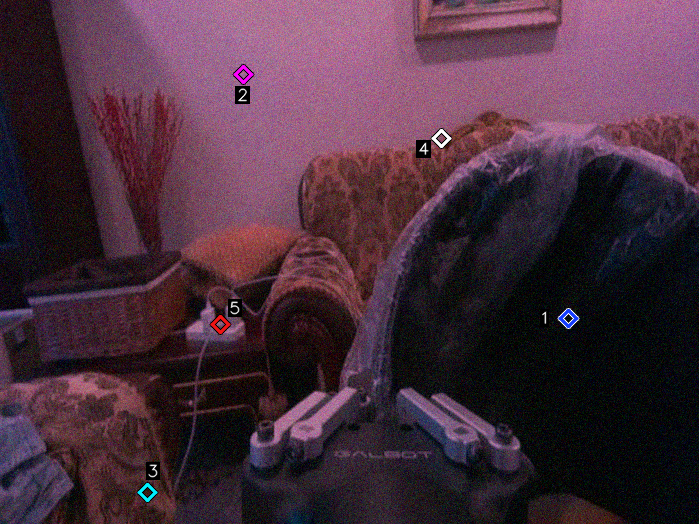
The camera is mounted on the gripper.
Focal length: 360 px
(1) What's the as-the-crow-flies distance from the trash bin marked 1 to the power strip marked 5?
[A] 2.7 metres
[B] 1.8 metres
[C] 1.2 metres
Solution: [C]
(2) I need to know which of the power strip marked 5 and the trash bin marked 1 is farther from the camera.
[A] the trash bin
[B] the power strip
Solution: [B]
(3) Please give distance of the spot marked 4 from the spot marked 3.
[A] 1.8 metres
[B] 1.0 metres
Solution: [A]
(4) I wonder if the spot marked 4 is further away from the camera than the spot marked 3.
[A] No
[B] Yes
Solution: [B]
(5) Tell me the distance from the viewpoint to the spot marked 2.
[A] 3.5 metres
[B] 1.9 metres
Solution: [B]
